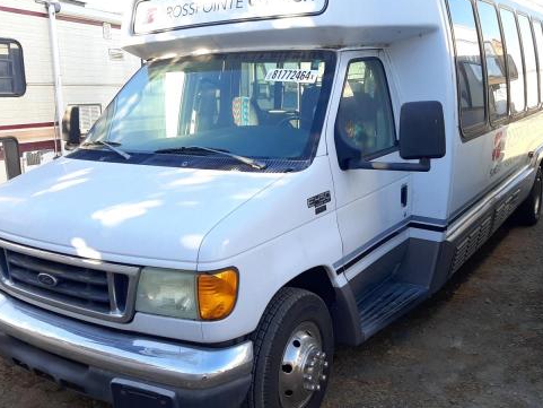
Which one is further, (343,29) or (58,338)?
(343,29)

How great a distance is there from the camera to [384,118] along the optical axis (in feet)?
13.0

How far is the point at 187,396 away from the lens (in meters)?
2.55

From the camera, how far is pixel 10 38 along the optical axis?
7.26 m

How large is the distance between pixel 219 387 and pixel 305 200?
3.36 feet

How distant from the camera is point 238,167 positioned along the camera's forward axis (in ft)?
10.3

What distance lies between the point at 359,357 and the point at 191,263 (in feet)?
7.01

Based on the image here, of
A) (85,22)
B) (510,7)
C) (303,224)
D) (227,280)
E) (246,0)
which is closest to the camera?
(227,280)

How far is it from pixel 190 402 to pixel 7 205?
1.52 metres

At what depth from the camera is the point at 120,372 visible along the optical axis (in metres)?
2.66

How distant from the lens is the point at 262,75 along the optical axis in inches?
142

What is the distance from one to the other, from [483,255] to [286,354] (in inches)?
162

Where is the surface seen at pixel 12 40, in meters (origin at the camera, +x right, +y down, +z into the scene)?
(-3.26, -2.06, 7.28)

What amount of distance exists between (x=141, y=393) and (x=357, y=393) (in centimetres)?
163

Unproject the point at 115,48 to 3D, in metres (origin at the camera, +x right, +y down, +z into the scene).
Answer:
(-2.37, -2.38, 8.83)

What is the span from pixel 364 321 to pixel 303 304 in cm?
79

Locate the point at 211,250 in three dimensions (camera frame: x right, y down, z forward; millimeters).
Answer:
(-255, 197, 2488)

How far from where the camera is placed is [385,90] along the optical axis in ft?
13.1

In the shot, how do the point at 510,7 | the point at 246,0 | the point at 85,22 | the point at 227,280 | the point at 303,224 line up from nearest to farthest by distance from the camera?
the point at 227,280
the point at 303,224
the point at 246,0
the point at 510,7
the point at 85,22

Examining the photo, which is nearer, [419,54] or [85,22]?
[419,54]

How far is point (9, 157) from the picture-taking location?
7.34m

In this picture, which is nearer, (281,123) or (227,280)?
(227,280)

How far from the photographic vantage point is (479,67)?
4.91 m
